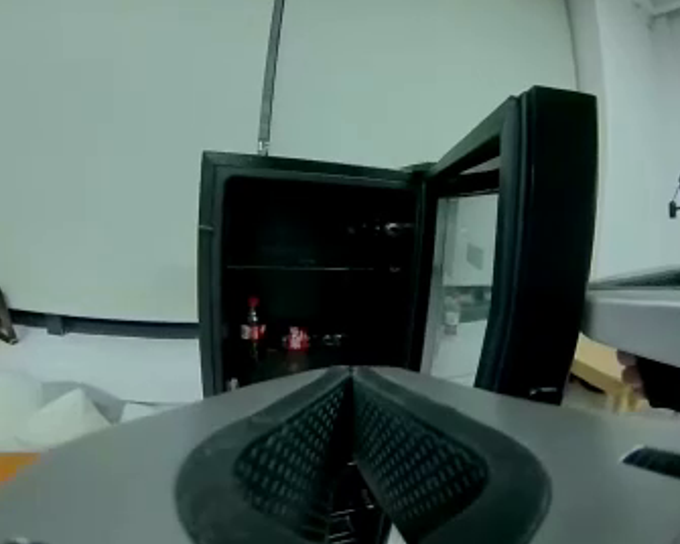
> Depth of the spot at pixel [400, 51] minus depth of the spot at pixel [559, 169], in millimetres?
around 939 millimetres
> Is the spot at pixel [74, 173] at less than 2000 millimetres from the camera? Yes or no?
yes
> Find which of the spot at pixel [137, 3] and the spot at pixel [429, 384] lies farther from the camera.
the spot at pixel [137, 3]
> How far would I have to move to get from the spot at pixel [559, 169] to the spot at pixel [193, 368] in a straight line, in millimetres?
around 1166 millimetres
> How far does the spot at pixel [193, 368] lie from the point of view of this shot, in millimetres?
around 1028 millimetres
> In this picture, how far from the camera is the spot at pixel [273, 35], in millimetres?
around 919 millimetres
